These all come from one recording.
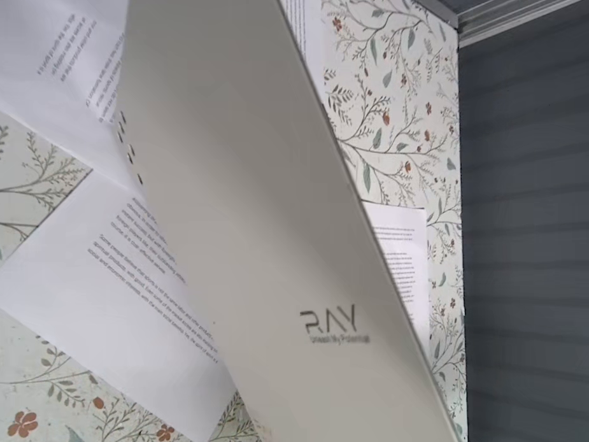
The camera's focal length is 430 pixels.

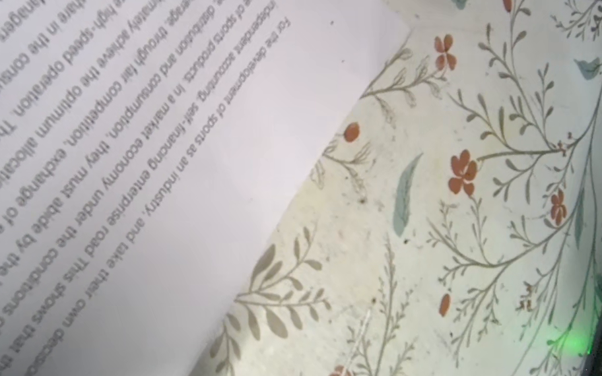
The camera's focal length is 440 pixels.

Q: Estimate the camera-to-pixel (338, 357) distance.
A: About 15.4 cm from the camera.
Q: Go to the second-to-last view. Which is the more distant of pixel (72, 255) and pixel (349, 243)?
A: That's pixel (72, 255).
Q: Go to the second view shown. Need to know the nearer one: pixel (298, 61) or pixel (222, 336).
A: Pixel (222, 336) is closest.
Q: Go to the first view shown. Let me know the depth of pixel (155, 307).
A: Estimated at 34.8 cm.
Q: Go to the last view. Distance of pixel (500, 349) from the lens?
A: Looks like 21.7 cm.
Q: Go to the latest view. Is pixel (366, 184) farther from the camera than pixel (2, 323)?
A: Yes.
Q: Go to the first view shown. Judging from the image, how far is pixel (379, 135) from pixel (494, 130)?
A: Approximately 31.2 cm.
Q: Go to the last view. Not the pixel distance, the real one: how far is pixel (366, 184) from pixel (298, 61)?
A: About 4.7 cm apart.
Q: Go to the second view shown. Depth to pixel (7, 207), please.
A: About 8.8 cm from the camera.
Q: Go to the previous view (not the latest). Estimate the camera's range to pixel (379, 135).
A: It's roughly 58.1 cm from the lens.
